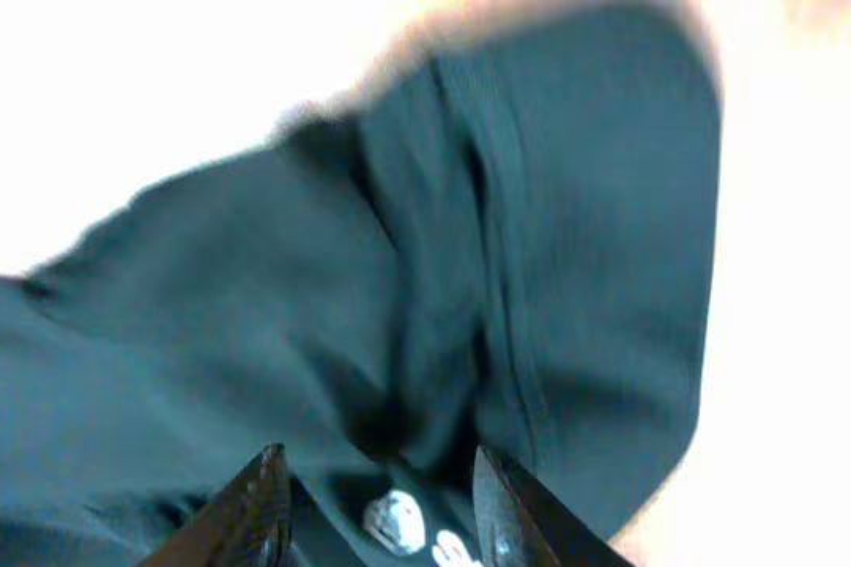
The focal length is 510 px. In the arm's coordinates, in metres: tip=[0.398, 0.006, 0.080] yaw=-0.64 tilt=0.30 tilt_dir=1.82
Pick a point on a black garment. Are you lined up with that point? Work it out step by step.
Black garment: pixel (410, 285)
Where the gripper would land: (452, 326)
Offset right in the picture ≈ -0.015 m
Offset up in the picture ≈ 0.013 m
Picture right, in the arm's axes = (cos(yaw), sin(yaw)) = (cos(-0.64), sin(-0.64)) = (0.802, -0.597)
Picture up, in the arm's axes = (-sin(yaw), cos(yaw)) = (0.597, 0.802)
Move = offset right × picture right + offset up × picture up = -0.015 × (0.802, -0.597) + 0.013 × (0.597, 0.802) = (-0.004, 0.019) m
Goal = tip + move = (0.398, 0.006) + (-0.004, 0.019) = (0.394, 0.025) m
Distance to move = √((-0.004)² + 0.019²) = 0.019 m
Lined up (within 0.02 m)? 0.019 < 0.02, so yes
